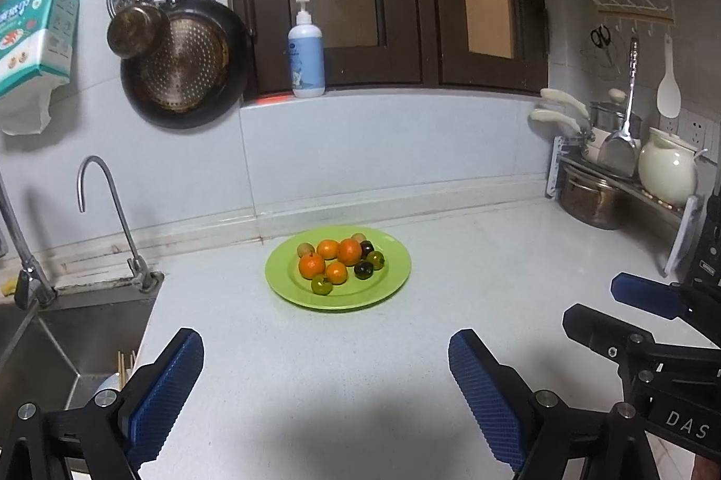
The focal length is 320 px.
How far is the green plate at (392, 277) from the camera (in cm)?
47.8
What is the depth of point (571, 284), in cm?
40.1
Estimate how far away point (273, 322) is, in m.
0.405
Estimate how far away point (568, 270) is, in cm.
43.1
